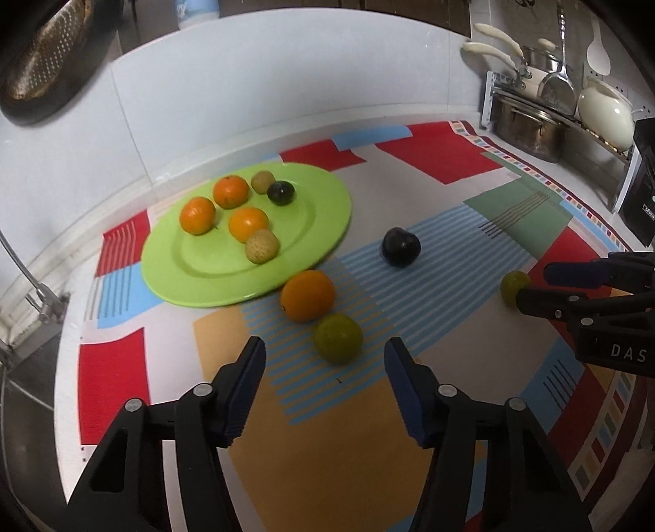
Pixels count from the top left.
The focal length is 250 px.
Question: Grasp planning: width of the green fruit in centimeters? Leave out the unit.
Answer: 2.7

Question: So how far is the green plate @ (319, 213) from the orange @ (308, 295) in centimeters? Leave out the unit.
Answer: 10.1

